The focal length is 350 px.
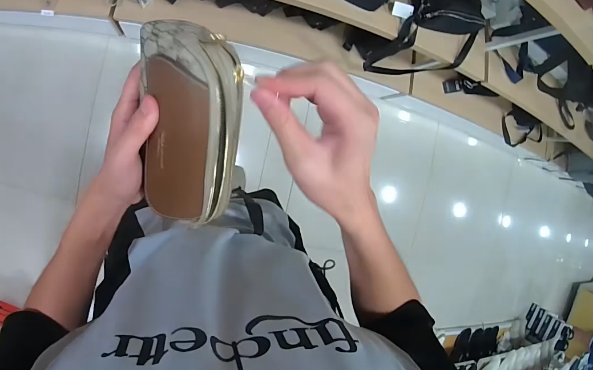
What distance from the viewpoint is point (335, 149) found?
0.276 metres

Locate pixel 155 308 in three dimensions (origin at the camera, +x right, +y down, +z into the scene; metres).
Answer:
(-0.119, 0.112, 0.279)

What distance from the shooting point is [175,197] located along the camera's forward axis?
319 mm

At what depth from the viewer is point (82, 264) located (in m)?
0.335

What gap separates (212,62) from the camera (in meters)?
0.249

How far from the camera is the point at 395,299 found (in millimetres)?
390

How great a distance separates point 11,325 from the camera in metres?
0.278

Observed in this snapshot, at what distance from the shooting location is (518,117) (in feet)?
5.181

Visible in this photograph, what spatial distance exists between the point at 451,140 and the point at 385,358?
2.002 m

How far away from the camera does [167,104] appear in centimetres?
26.8

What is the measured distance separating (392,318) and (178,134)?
1.100ft

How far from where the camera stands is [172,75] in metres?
0.255

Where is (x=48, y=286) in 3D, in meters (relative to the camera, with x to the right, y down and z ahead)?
(-0.272, 0.123, 0.313)

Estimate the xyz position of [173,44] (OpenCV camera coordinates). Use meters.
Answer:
(-0.091, -0.111, 0.246)
